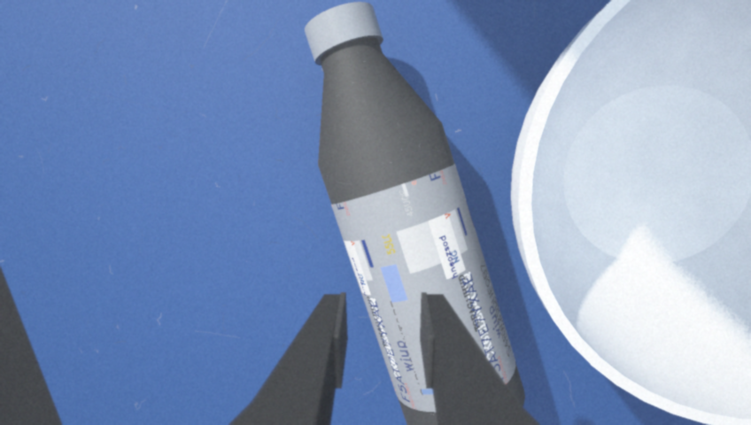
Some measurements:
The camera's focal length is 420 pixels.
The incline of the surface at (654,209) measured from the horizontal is 0 degrees.
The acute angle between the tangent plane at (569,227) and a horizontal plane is 45 degrees.
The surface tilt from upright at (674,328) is 31 degrees.
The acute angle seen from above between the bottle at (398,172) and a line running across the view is 72 degrees.
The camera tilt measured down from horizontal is 80 degrees.
